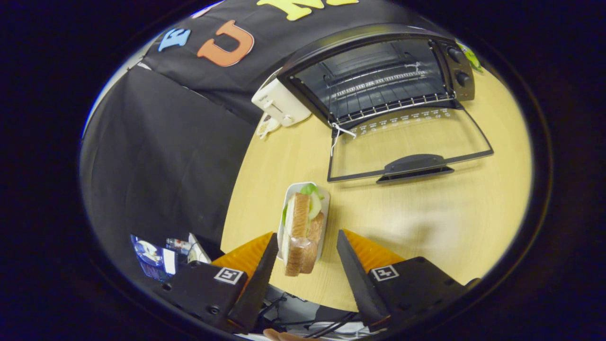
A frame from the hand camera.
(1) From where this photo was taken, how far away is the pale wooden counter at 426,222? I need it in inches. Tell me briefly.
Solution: The camera is separated from the pale wooden counter at 426,222 by 5.7in.
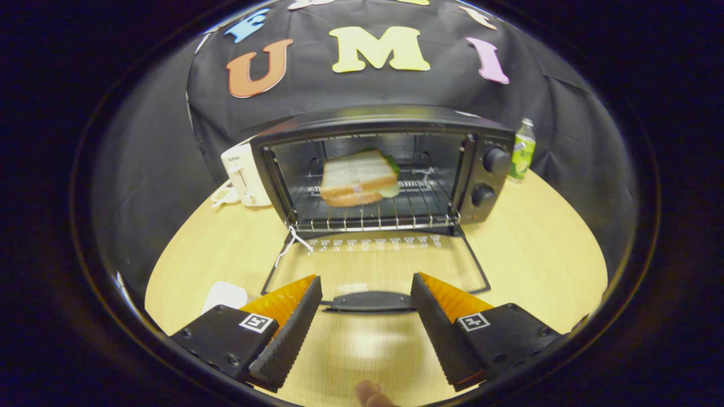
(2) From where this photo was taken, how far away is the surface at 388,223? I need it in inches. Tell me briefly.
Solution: The camera is separated from the surface at 388,223 by 9.6in.
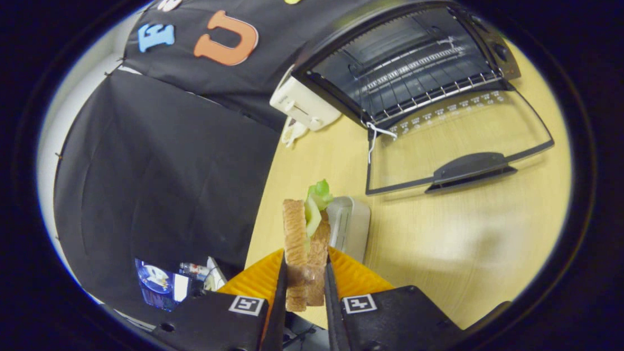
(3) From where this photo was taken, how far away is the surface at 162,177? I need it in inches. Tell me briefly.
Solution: The camera is separated from the surface at 162,177 by 31.4in.
